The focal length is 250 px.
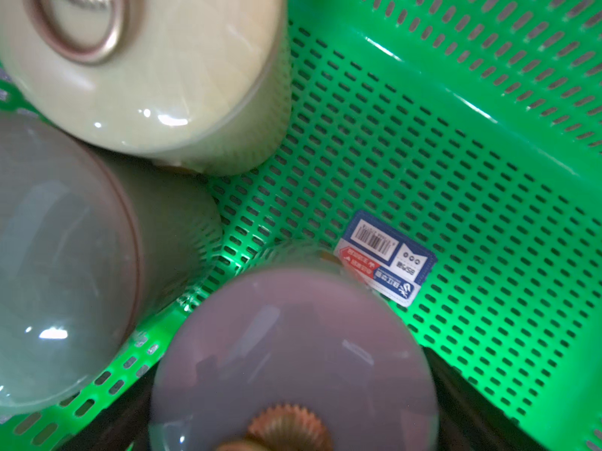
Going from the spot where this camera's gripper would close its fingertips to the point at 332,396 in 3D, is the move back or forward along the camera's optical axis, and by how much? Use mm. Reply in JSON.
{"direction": "back", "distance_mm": 36}

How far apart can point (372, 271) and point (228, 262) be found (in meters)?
0.088

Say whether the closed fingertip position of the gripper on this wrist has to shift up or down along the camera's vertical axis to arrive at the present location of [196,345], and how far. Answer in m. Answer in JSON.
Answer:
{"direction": "up", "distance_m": 0.022}

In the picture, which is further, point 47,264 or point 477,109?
point 477,109

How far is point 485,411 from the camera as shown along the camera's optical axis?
0.065 meters

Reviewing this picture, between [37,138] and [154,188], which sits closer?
[37,138]

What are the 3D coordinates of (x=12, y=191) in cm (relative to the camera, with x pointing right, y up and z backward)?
(-7.4, 0.8, -6.3)

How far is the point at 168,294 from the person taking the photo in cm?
10.1

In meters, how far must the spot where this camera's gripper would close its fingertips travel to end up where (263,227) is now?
0.078

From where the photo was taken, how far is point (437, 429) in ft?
0.209

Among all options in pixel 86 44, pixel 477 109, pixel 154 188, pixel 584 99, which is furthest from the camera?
pixel 477 109

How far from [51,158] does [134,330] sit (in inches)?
2.09

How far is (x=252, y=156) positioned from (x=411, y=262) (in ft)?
0.355

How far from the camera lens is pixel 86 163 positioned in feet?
0.229

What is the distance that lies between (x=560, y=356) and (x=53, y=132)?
10.34 inches

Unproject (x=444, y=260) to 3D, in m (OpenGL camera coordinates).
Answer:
(0.086, -0.020, -0.154)

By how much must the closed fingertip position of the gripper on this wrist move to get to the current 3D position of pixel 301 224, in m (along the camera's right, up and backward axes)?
(0.002, 0.050, -0.057)

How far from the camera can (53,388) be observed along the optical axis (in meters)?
0.069

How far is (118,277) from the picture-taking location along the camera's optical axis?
0.073 metres

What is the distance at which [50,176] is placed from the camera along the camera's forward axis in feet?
0.212

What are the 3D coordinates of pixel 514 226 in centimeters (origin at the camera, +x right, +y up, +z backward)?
(12.7, 0.0, -15.3)

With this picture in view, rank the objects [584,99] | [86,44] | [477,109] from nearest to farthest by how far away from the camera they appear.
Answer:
[86,44]
[584,99]
[477,109]

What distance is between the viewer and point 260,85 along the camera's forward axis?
0.074 metres

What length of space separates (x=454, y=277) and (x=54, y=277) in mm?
182

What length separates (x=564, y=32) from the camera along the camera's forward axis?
0.331ft

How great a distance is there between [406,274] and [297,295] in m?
0.112

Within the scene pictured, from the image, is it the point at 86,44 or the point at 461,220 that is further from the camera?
the point at 461,220
